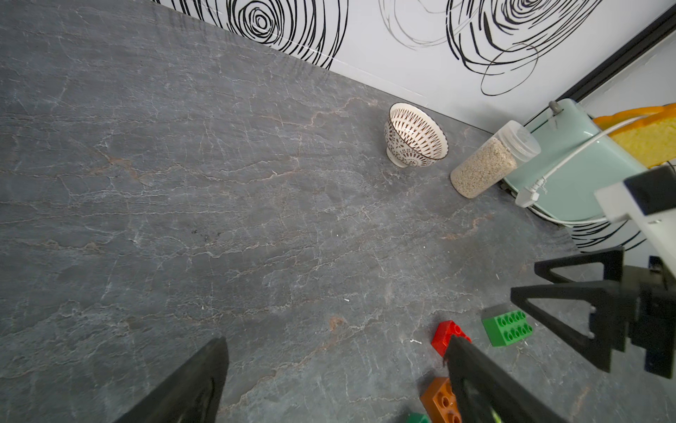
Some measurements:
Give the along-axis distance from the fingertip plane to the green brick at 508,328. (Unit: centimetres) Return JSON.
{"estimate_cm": 14.9}

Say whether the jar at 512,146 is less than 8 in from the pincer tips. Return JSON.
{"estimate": false}

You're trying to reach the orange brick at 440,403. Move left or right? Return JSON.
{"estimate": "right"}

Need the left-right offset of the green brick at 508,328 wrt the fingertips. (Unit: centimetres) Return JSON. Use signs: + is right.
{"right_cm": 22.5}

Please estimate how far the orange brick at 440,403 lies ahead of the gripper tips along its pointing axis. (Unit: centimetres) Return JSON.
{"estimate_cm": 6.0}

